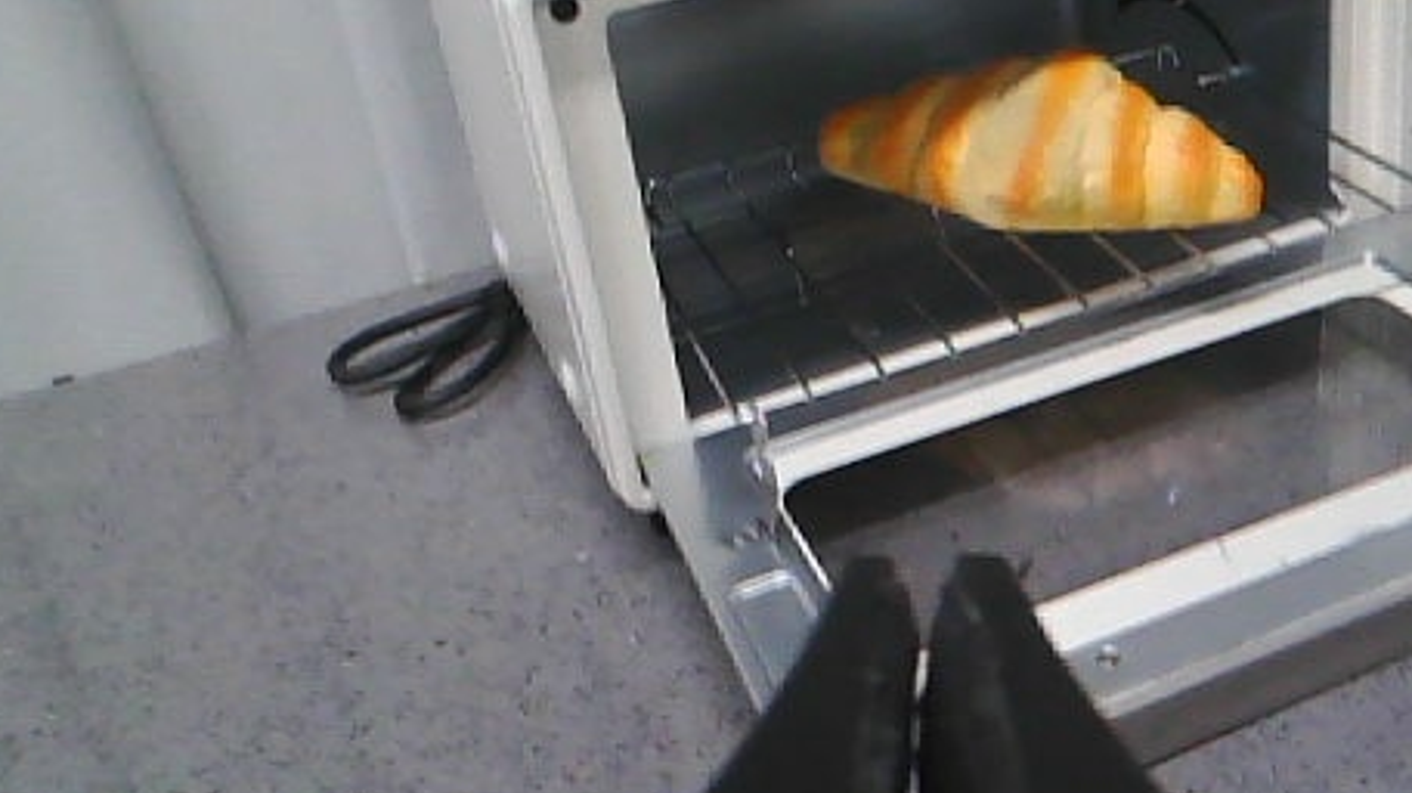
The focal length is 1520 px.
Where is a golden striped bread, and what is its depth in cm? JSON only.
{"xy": [1026, 140], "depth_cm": 48.3}
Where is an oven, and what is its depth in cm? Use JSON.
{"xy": [1261, 450], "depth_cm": 50.5}
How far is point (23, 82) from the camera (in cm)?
60.3
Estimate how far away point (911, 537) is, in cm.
48.4
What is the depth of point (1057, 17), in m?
0.662
